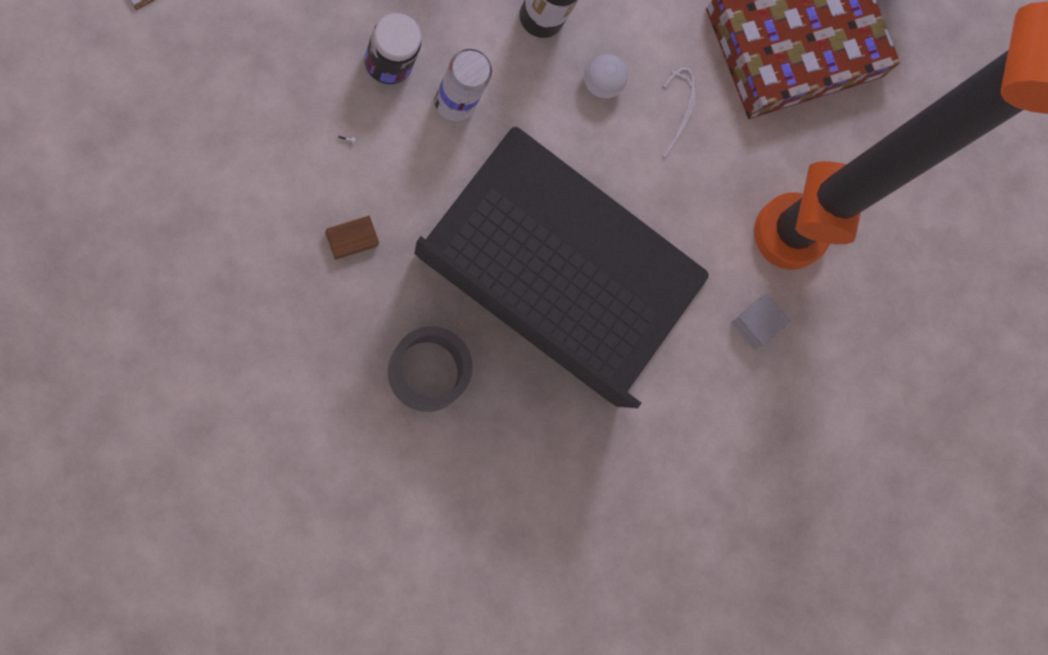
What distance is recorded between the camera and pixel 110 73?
2.219 metres

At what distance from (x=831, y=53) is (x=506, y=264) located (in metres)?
0.513

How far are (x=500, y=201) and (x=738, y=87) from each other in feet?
1.187

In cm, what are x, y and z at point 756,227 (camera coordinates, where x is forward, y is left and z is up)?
(232.5, -30.1, 13.0)

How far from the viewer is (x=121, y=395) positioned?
214.9 cm

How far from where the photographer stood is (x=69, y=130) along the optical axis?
2.197m

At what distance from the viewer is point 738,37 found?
232.2 cm

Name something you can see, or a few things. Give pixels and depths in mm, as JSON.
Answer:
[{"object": "jar", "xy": [393, 48], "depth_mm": 2187}, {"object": "ball", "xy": [606, 75], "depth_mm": 2284}]

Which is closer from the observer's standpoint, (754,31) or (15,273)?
(15,273)

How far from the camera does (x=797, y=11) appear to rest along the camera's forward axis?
7.693 ft

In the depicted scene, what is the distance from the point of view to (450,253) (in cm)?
224.5

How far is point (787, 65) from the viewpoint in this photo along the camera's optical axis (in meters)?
2.328

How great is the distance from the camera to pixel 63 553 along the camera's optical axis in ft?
6.896

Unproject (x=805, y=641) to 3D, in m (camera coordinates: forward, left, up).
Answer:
(2.251, -0.352, -0.393)

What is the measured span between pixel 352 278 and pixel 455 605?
42.1 centimetres

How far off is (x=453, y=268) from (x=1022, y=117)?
2.901ft
